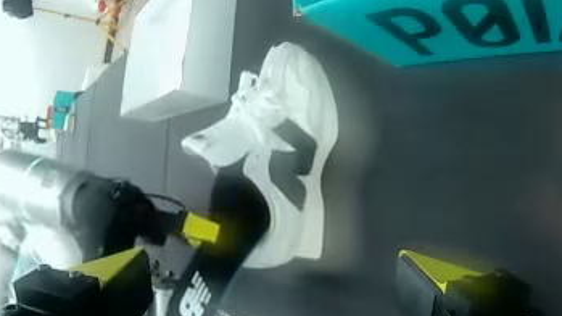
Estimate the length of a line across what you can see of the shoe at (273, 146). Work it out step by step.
Physical size ~ 22.6 cm
Opposite edges: (240, 83), (323, 242)
Size in pixels = sqrt((323 - 240)**2 + (242 - 83)**2) = 179 px
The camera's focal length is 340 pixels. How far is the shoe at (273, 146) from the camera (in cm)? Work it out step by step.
Distance from the camera = focal length * physical size / size in pixels = 340 * 22.6 / 179 = 42.9 cm
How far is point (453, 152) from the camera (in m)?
0.302
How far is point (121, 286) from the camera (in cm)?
8.8
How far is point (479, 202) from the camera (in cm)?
27.5
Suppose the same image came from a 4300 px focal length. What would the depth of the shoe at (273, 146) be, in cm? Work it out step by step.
Distance from the camera = focal length * physical size / size in pixels = 4300 * 22.6 / 179 = 542.9 cm
